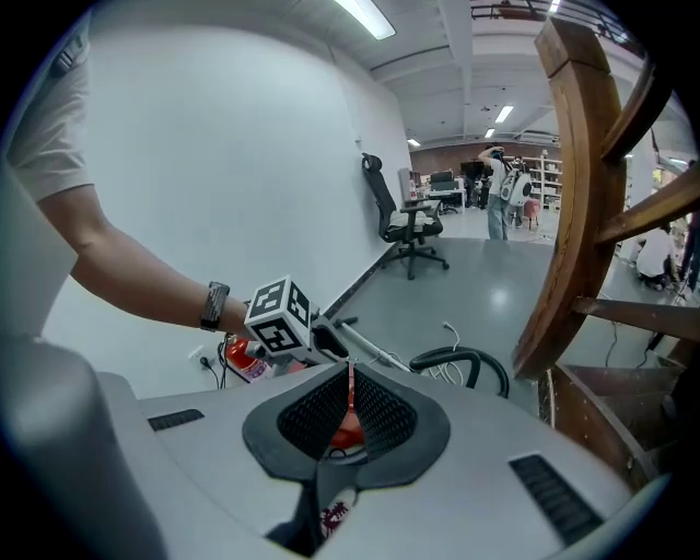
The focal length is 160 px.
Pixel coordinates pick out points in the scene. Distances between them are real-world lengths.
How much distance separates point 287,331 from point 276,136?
41.28 inches

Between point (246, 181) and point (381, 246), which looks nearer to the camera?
point (246, 181)

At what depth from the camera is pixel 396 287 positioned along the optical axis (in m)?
1.409

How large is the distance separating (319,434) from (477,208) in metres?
6.426

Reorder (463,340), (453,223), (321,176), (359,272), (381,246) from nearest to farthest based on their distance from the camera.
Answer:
(463,340) → (321,176) → (359,272) → (381,246) → (453,223)

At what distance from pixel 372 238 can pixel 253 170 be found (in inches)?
47.42

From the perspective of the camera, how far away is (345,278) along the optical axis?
52.67 inches

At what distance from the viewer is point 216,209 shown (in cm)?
55.1

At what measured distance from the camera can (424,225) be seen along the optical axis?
49.12 inches

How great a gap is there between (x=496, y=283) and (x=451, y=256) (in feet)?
2.100

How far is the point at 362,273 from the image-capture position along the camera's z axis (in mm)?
1545

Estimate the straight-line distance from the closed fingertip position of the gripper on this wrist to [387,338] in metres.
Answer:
0.930

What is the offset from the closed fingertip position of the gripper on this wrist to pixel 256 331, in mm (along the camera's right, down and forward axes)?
(-116, 12, 85)

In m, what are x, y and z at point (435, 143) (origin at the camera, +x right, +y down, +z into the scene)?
(2.754, -4.539, 4.162)

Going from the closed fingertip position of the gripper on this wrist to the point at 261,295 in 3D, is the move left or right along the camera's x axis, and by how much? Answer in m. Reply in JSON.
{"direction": "left", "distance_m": 0.118}

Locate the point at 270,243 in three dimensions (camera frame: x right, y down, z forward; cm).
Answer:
(-41.9, -19.8, 79.2)

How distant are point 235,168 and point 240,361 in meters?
0.856

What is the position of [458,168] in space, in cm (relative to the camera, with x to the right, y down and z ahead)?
(360.9, -381.7, 438.6)

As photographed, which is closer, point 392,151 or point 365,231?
point 365,231

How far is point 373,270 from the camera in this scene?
1.693 metres

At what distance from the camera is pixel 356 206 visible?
1.346 m

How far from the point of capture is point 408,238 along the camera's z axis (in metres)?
1.306

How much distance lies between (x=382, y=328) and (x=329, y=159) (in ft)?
4.083

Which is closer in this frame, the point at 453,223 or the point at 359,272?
the point at 359,272

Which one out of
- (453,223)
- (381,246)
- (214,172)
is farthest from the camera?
(453,223)

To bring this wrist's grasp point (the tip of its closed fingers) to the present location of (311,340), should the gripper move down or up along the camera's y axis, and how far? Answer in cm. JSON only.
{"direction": "down", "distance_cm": 4.6}

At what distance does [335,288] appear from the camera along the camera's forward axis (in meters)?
1.245
